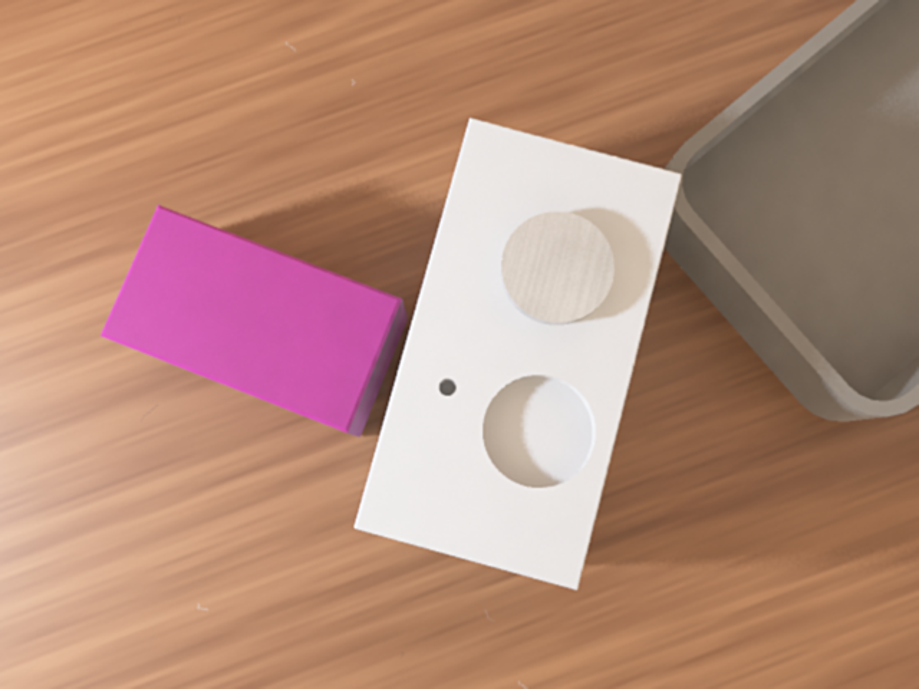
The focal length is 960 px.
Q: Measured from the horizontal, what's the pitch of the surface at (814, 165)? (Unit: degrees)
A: 0 deg
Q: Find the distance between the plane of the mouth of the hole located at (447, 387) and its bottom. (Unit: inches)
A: 0.3 in
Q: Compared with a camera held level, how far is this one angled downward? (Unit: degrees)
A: 83 deg
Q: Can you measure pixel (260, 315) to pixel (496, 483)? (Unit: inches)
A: 4.1 in
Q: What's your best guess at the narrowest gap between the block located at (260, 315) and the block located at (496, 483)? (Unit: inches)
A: 0.3 in
